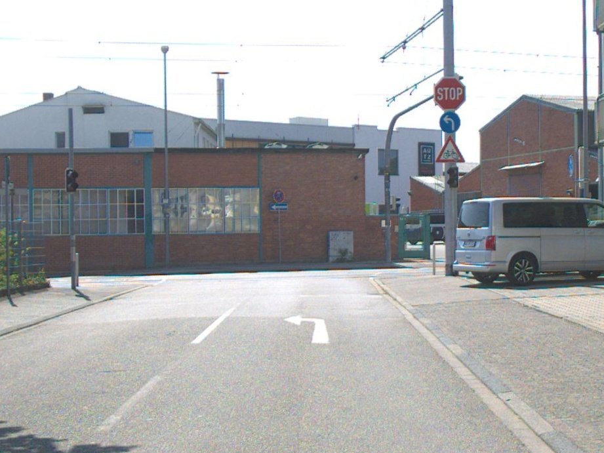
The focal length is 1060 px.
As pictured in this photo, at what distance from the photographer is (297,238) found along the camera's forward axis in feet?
162

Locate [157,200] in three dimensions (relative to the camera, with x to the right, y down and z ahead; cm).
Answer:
(-648, -109, 4801)

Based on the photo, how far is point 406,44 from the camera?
3427cm

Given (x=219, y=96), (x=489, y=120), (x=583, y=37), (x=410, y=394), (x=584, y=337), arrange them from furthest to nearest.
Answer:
(x=489, y=120) > (x=219, y=96) > (x=583, y=37) > (x=584, y=337) > (x=410, y=394)

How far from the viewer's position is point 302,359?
12150 mm

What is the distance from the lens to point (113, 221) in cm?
4824

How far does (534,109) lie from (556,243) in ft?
139

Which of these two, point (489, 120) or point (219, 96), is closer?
point (219, 96)

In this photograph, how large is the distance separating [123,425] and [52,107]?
2299 inches

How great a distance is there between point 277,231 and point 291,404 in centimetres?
3999

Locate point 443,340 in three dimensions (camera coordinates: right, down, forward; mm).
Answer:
(1920, 1476, 14274)

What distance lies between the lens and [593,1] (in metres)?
26.7

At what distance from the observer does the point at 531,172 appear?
65.3m

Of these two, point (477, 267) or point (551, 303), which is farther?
point (477, 267)

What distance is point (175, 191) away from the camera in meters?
48.2

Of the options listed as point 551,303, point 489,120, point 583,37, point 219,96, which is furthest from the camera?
point 489,120

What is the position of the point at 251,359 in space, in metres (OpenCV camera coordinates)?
(-0.58, 1.46, 12.23)

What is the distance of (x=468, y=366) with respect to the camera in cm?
1173

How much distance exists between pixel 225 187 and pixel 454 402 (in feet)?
131

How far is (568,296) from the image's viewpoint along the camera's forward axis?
19.9m

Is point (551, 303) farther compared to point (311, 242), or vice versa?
point (311, 242)

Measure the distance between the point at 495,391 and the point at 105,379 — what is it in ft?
12.9

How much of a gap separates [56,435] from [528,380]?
465 cm
